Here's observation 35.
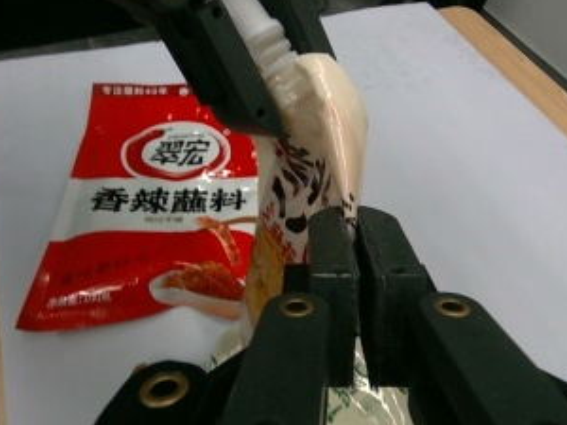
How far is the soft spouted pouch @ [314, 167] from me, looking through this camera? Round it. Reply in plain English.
That's 0.10 meters.
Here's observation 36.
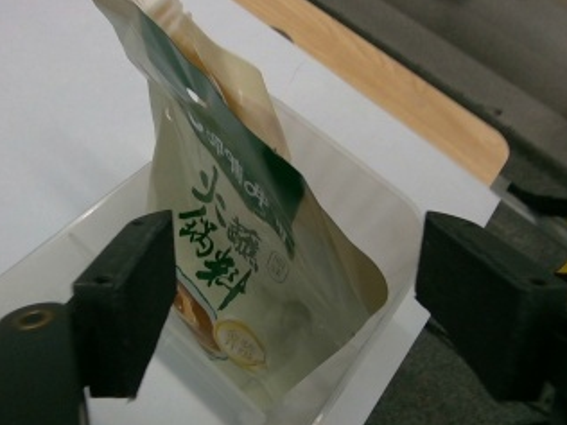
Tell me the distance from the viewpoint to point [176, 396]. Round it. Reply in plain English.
Estimated at 0.21 meters.
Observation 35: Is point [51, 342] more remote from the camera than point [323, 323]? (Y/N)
Y.
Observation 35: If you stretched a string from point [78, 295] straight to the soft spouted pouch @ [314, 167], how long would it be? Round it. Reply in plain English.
Looks like 0.21 meters.
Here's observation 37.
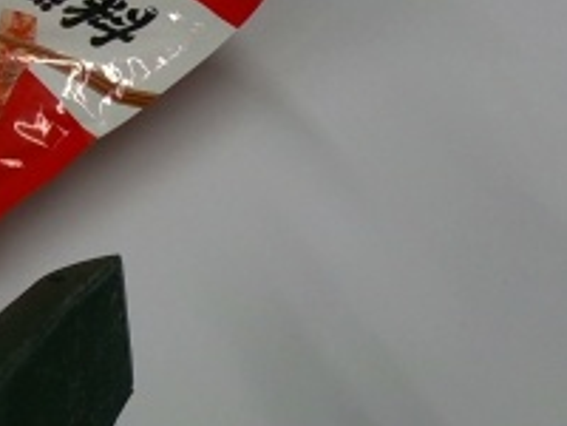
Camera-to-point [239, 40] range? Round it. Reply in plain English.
Close to 0.24 meters.
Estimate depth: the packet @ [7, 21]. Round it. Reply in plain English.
Somewhere near 0.20 meters.
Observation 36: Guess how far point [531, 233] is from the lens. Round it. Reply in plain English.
It's about 1.14 meters away.
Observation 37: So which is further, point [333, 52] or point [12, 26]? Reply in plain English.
Point [333, 52].
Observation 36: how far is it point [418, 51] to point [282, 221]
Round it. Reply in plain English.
Approximately 1.48 meters.
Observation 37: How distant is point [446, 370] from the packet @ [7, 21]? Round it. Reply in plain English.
It comes to 0.17 meters.
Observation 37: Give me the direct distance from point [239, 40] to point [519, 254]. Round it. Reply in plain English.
Close to 0.13 meters.
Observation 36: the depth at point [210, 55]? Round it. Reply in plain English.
I'd estimate 0.11 meters.
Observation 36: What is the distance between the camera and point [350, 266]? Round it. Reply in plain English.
Maybe 0.09 meters.
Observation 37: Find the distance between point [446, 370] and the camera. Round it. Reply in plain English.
Close to 0.18 meters.
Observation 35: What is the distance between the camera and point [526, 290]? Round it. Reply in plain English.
Depth: 0.29 meters.
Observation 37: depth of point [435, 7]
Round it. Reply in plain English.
Maybe 0.26 meters.
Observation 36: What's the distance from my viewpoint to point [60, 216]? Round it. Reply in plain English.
Approximately 0.25 meters.
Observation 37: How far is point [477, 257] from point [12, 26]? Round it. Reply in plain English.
Best guess: 0.17 meters.
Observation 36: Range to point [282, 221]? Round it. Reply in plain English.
I'd say 0.11 meters.
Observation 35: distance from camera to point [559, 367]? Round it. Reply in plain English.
Maybe 0.26 meters.
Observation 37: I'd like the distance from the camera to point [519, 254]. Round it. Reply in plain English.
0.20 meters, roughly.
